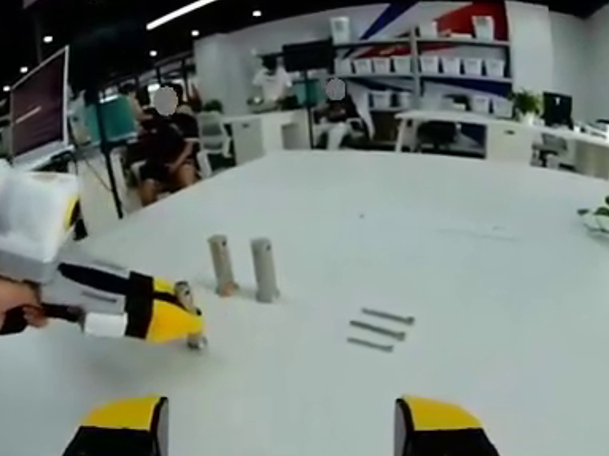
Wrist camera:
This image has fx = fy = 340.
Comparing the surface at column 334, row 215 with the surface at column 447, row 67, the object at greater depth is the surface at column 447, row 67.
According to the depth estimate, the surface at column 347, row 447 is 7 inches from the camera.
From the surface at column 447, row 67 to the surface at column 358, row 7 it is 71 inches.
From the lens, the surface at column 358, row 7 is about 189 inches away.
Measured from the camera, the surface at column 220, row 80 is 227 inches away.
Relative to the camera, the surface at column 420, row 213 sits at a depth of 21 inches.
